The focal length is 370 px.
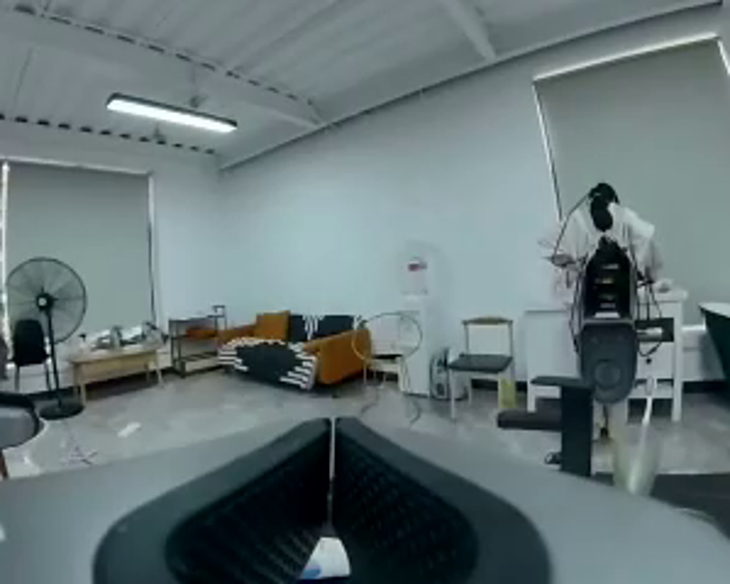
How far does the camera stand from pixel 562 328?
7.197 feet

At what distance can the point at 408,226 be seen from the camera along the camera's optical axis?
3258mm

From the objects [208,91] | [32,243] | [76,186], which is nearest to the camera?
[208,91]

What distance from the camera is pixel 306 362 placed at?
3.154 metres

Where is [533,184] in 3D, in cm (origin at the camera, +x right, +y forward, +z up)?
(132.0, 267.2, 80.4)

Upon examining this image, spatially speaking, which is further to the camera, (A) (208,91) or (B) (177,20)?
(A) (208,91)

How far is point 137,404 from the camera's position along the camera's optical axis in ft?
9.489

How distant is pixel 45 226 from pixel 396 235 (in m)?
3.637

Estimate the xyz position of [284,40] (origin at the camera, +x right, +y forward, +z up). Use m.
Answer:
(-0.563, 2.247, 1.808)

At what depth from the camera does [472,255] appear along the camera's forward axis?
2988 millimetres

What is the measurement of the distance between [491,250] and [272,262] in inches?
97.52

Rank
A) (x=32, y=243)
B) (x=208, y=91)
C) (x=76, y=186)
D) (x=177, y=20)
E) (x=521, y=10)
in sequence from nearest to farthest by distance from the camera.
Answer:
(x=177, y=20), (x=521, y=10), (x=208, y=91), (x=32, y=243), (x=76, y=186)

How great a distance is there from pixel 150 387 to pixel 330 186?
2755mm

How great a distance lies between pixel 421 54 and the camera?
8.809ft

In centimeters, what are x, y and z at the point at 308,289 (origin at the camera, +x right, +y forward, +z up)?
(-60.5, 395.0, 2.1)

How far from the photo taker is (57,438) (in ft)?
6.944

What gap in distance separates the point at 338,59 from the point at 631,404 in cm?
332.4

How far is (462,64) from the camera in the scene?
2597 mm

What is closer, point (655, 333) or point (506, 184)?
point (655, 333)

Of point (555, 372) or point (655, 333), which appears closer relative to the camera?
point (655, 333)

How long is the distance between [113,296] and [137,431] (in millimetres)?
1943

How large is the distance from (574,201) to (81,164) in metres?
4.744

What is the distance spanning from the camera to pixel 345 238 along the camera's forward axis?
142.80 inches
